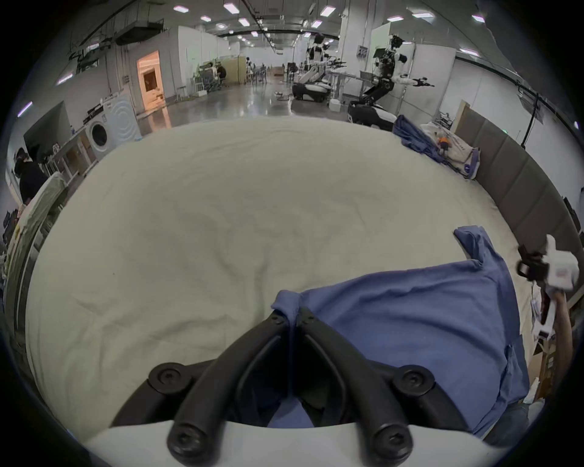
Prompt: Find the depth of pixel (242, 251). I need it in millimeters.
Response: 223 mm.

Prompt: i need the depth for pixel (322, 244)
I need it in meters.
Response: 0.239 m.

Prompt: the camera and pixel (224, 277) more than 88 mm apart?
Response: Yep.

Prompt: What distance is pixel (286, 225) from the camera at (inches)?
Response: 10.1 in.

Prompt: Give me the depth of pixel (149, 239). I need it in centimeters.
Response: 22.1 cm.

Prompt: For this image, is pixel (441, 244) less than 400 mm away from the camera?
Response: Yep.

